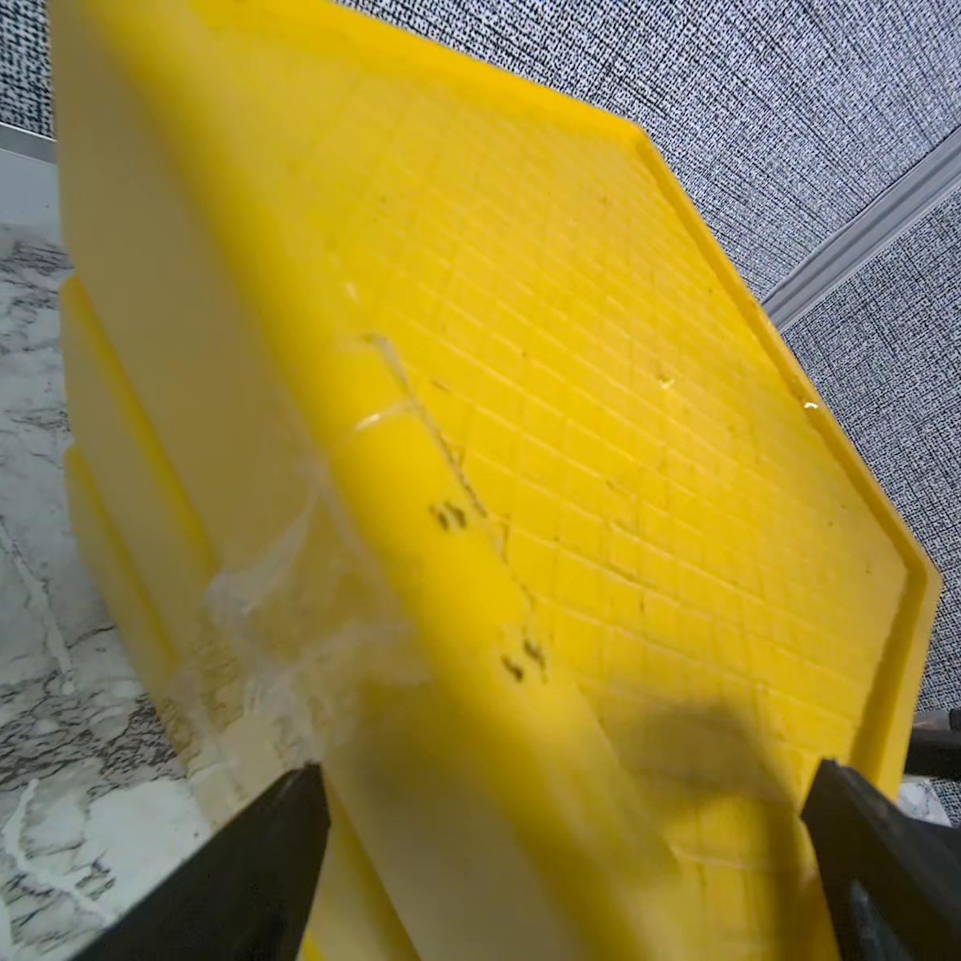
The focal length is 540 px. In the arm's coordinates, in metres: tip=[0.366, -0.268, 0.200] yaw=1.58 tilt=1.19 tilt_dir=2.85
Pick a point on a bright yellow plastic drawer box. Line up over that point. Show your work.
Bright yellow plastic drawer box: at (633, 595)
Going straight down, the gripper lands at: (558, 793)
Offset right in the picture ≈ 0.001 m
Offset up in the picture ≈ 0.028 m
Picture right, in the arm's axes = (cos(yaw), sin(yaw)) = (cos(1.58), sin(1.58)) = (-0.009, 1.000)
Picture up, in the arm's axes = (-sin(yaw), cos(yaw)) = (-1.000, -0.009)
Move = offset right * picture right + offset up * picture up = 0.001 * (-0.009, 1.000) + 0.028 * (-1.000, -0.009) = (-0.028, 0.001) m
Goal = tip + move = (0.366, -0.268) + (-0.028, 0.001) = (0.338, -0.267) m
Distance to move = sqrt((-0.028)^2 + 0.001^2) = 0.028 m
Lined up already (within 0.02 m)? 0.028 >= 0.02, so no
